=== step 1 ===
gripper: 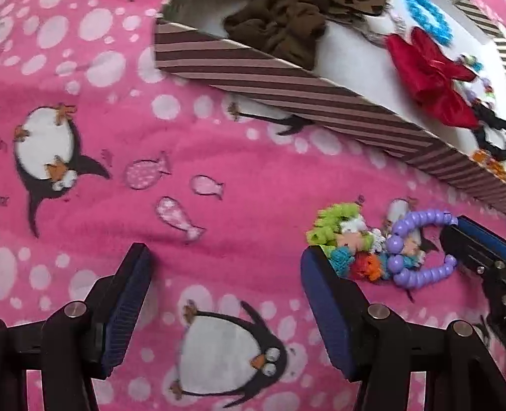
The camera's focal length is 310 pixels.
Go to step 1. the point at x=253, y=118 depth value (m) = 0.148
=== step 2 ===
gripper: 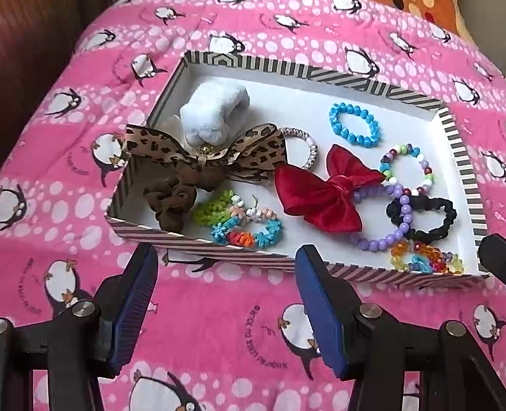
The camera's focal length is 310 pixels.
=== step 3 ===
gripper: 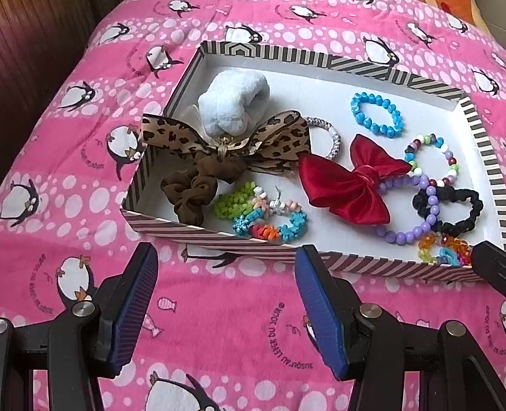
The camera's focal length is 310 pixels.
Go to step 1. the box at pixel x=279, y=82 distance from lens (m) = 0.127
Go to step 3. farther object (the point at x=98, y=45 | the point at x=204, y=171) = point at x=98, y=45
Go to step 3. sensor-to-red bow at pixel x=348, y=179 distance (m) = 0.240
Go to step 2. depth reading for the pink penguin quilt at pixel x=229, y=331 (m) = 0.213
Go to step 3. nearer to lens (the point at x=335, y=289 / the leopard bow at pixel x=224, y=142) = point at x=335, y=289
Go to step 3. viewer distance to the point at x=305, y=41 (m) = 0.365
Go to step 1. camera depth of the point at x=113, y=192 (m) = 0.121
